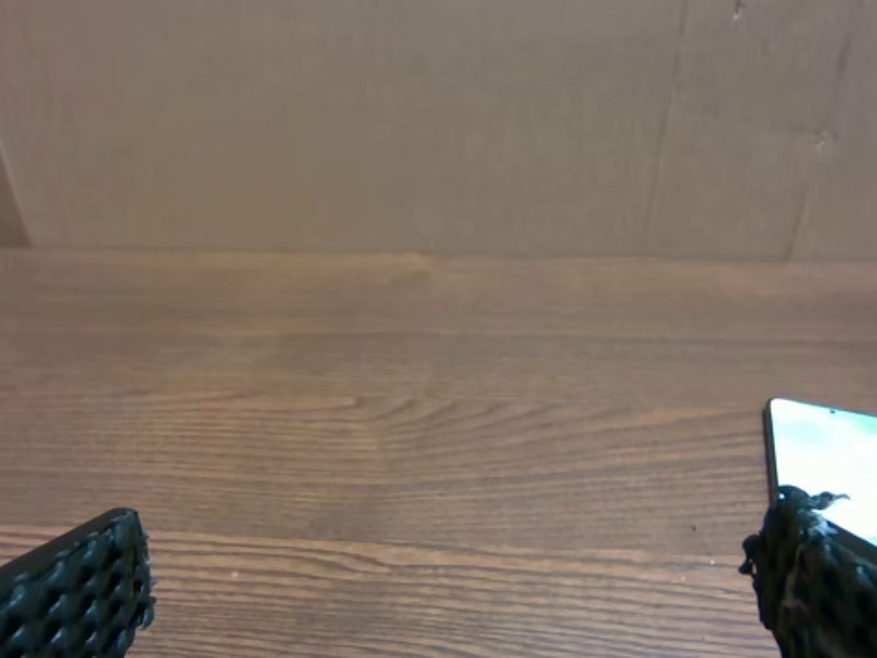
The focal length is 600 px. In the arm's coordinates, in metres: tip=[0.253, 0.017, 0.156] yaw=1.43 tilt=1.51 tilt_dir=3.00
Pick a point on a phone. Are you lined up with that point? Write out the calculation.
Phone: at (839, 450)
Where the gripper would land if lowered vertically: below the picture
Error right in the picture ~ 0.235 m
Error up in the picture ~ 0.198 m
Picture right, in the arm's axes = (cos(yaw), sin(yaw)) = (cos(1.43), sin(1.43)) = (0.140, 0.990)
Picture up, in the arm's axes = (-sin(yaw), cos(yaw)) = (-0.990, 0.140)
Move = error right * picture right + error up * picture up = 0.235 * (0.140, 0.990) + 0.198 * (-0.990, 0.140) = (-0.163, 0.260) m
New position = tip + move = (0.253, 0.017) + (-0.163, 0.260) = (0.090, 0.277) m
Length of the move = sqrt((-0.163)**2 + 0.260**2) = 0.307 m
Lined up (within 0.02 m)? 0.307 >= 0.02, so no
